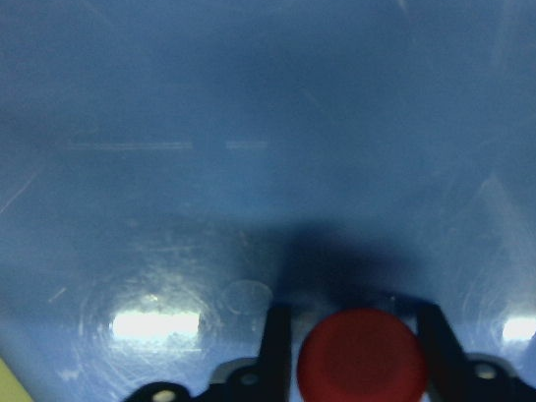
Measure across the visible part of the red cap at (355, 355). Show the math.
Actual size ≈ 3.5 cm
Edge pixels: (300, 355), (422, 355)
Apparent size = 422 - 300 = 122 px
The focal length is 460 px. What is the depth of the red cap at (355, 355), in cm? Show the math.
Depth = focal length · actual size / apparent size = 460 · 3.5 / 122 = 13.2 cm
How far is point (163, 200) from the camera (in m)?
0.125
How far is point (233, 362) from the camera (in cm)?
12.1
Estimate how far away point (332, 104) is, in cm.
11.0
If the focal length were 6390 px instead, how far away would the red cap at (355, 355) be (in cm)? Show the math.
Depth = focal length · actual size / apparent size = 6390 · 3.5 / 122 = 183.3 cm
